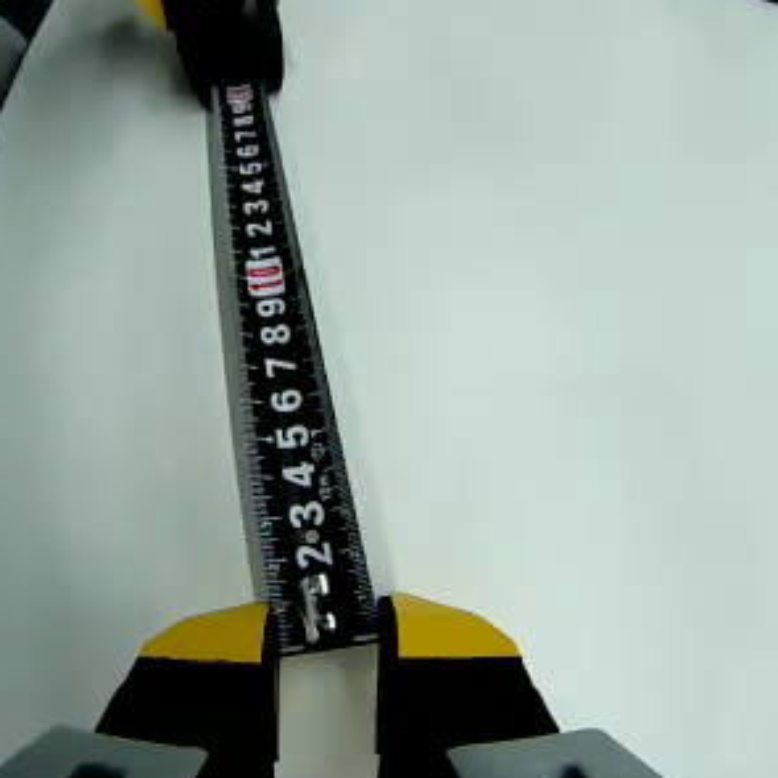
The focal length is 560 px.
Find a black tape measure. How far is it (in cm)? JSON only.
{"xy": [299, 489], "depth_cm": 13.2}
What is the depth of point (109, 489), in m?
0.147
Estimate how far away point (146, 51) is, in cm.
26.4
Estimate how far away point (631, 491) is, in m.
0.137
